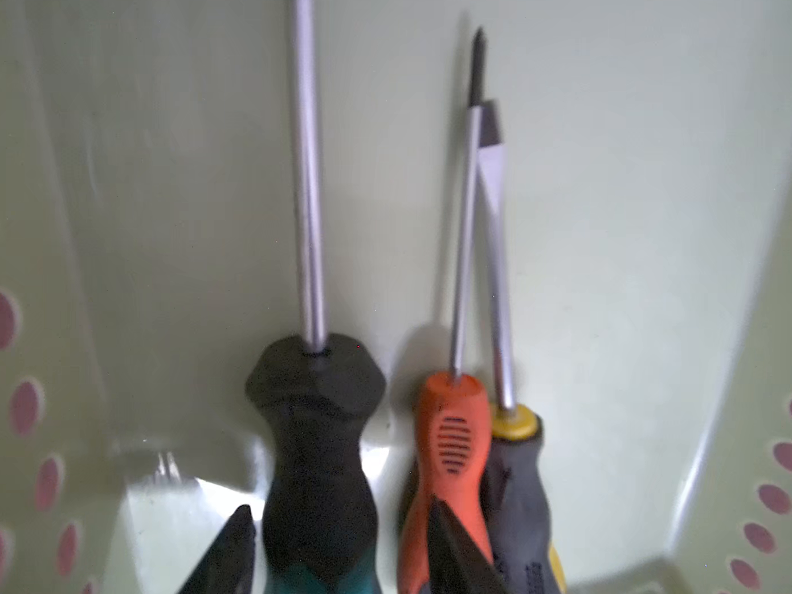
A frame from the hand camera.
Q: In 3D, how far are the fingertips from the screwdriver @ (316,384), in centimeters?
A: 3.7 centimeters
